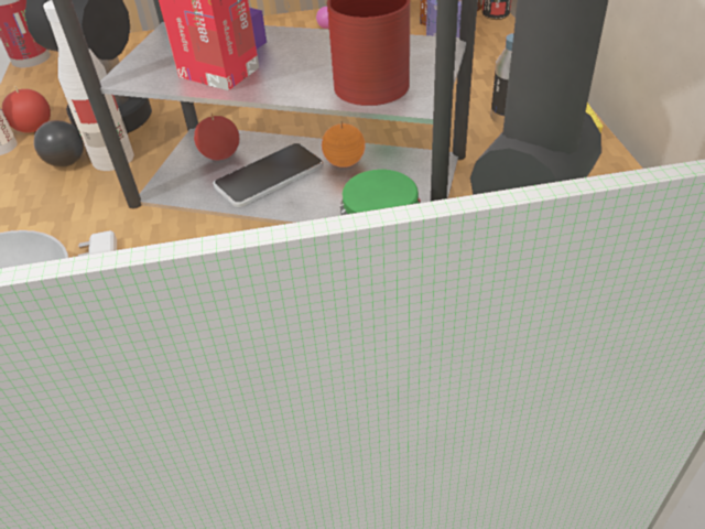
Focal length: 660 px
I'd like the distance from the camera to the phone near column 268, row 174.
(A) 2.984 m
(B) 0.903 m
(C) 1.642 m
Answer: B
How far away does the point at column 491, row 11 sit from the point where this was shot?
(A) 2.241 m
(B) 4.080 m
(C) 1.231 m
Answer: C
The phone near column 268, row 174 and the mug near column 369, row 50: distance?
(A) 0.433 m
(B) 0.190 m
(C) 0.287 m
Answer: C
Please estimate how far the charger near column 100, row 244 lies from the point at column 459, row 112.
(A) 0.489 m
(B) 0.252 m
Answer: A
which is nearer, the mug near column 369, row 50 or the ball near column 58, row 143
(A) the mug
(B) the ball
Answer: A
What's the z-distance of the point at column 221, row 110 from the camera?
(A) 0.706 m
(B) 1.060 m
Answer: B
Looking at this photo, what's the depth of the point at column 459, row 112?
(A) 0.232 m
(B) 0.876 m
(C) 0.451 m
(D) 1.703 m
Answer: B
